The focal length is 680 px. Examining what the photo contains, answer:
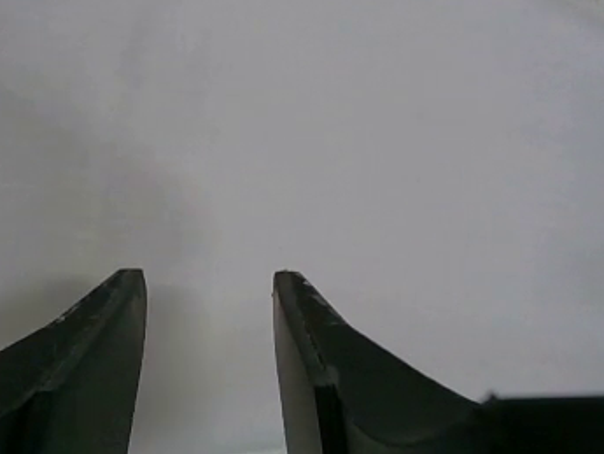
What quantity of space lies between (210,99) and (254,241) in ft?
0.14

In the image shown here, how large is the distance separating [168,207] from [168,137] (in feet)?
0.06

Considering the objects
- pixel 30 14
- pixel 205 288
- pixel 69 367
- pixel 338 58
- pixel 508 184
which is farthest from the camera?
pixel 508 184

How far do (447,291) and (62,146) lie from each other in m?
0.15

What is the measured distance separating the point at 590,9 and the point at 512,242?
10.9cm

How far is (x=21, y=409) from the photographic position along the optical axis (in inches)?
2.87

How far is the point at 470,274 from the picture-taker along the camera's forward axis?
26.2 centimetres

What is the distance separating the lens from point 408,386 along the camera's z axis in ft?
0.28

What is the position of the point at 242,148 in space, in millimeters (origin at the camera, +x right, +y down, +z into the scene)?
(-17, -23, 196)

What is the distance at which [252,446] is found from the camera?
0.677 ft

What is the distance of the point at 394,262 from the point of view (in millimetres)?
237

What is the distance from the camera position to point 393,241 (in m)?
0.24

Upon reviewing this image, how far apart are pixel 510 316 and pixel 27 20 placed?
0.685 ft

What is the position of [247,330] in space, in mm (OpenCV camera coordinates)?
(-16, 30, 202)

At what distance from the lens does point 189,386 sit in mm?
192

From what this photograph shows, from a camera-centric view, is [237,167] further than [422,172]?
No

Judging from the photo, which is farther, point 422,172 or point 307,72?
point 422,172

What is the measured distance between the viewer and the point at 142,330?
15.7cm

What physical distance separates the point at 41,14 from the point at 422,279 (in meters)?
0.15

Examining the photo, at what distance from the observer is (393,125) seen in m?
0.23

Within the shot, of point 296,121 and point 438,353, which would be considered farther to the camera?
point 438,353

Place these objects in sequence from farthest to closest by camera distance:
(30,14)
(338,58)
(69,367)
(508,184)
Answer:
(508,184) → (338,58) → (30,14) → (69,367)

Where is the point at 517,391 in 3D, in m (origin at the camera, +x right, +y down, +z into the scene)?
(0.086, 0.066, 0.285)
